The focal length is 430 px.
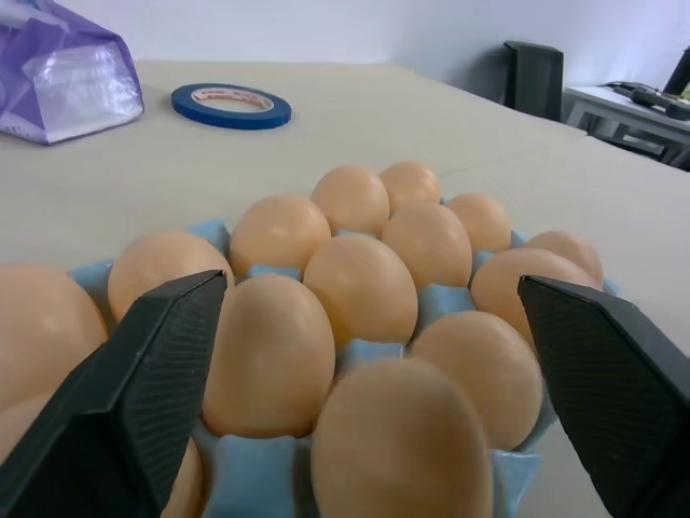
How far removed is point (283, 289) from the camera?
0.419 ft

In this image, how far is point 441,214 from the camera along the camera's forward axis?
0.659 feet

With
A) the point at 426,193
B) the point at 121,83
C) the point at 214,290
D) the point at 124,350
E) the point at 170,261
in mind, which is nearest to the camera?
the point at 124,350

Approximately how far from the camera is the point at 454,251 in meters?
0.191

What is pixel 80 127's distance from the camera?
30.9 cm

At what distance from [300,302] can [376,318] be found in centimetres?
3.6

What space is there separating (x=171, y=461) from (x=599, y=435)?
72 millimetres

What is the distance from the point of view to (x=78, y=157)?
295 mm

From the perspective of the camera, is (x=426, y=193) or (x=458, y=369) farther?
(x=426, y=193)

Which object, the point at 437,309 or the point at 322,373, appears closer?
the point at 322,373

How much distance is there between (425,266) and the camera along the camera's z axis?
188mm

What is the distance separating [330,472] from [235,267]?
10.9cm

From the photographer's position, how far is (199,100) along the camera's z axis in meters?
0.427

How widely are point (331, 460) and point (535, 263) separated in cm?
11.3

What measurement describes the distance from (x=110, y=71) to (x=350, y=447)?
0.345 m

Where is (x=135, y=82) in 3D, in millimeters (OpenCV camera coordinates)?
(-169, -145, 343)

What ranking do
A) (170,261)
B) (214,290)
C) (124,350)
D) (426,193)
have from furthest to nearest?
(426,193) → (170,261) → (214,290) → (124,350)

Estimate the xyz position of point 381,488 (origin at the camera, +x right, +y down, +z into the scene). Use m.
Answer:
(0.007, 0.045, 0.085)

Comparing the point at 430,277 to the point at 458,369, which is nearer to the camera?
the point at 458,369

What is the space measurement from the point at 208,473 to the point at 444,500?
5.8 centimetres

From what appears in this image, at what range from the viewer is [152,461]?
0.064 metres

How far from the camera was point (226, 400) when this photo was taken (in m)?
0.112

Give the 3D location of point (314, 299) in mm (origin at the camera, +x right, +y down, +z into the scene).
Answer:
(-10, 12, 136)
